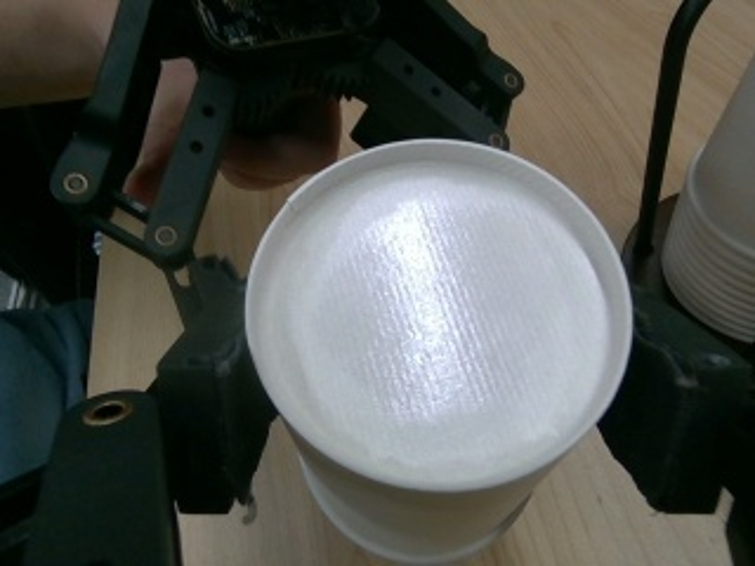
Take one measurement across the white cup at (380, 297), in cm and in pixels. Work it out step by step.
True size ≈ 5.3 cm
Edge pixels: (281, 213), (562, 451)
Size in pixels = √((562 − 281)² + (451 − 213)²) = 368 px
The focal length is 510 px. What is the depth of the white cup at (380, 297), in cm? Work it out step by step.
Depth = focal length × true size ÷ size in pixels = 510 × 5.3 ÷ 368 = 7.3 cm
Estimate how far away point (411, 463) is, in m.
0.07
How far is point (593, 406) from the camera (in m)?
0.07
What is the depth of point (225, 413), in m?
0.07
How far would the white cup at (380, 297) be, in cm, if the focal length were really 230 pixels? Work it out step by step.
Depth = focal length × true size ÷ size in pixels = 230 × 5.3 ÷ 368 = 3.3 cm
